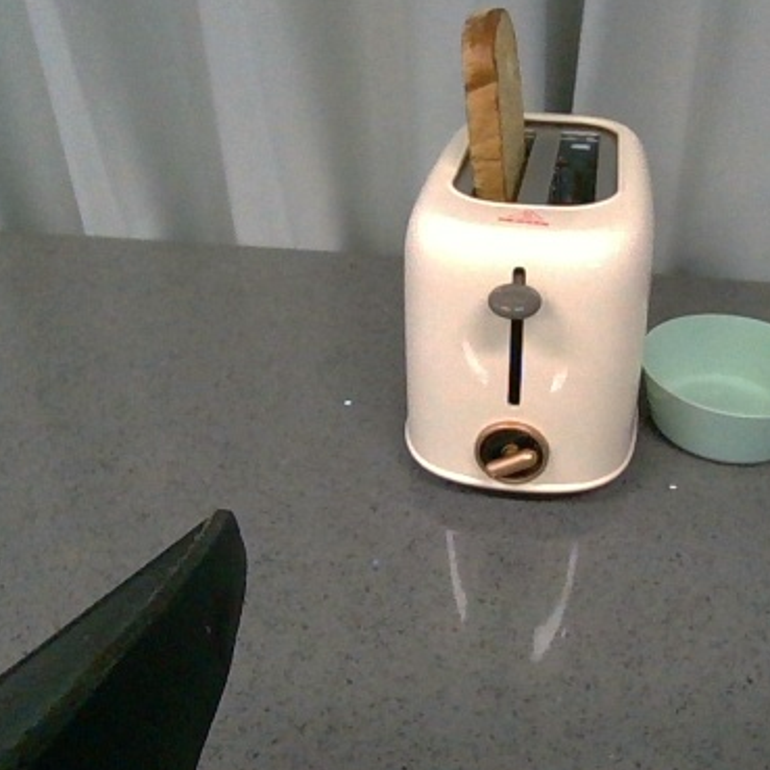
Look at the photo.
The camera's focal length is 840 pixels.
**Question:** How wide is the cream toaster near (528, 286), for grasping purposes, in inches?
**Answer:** Close to 4.6 in.

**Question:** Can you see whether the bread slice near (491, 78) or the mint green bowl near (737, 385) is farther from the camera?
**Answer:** The more distant is the mint green bowl.

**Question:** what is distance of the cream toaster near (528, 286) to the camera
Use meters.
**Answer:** Somewhere near 0.376 m.

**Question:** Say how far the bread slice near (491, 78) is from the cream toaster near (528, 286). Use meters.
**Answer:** About 0.113 m apart.

